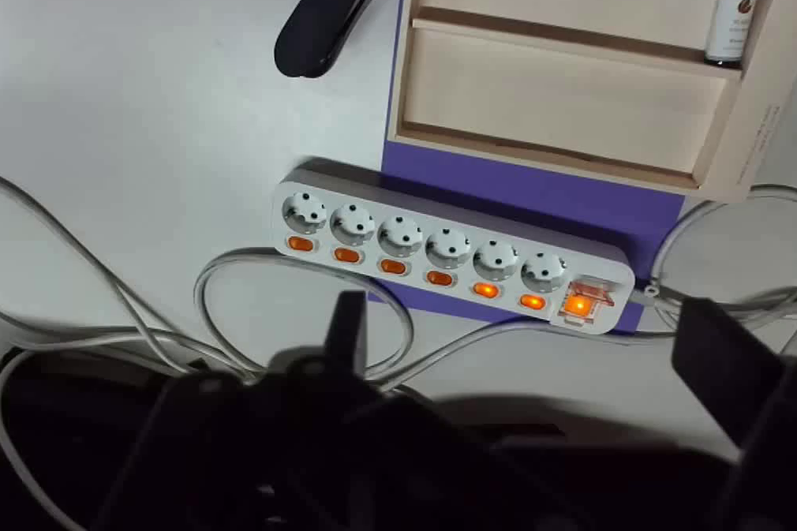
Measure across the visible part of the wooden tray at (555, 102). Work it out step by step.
True size: about 28.8 cm
Edge pixels: (394, 81), (793, 81)
Size in the image = 793 - 394 = 399 px
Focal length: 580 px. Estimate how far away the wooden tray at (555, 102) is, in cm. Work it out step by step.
Distance = focal length * true size / size in the image = 580 * 28.8 / 399 = 41.9 cm
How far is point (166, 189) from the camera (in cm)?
54.1
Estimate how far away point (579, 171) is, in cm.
46.4
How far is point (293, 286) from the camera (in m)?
0.57
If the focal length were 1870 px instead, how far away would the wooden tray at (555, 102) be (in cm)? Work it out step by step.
Distance = focal length * true size / size in the image = 1870 * 28.8 / 399 = 135.0 cm
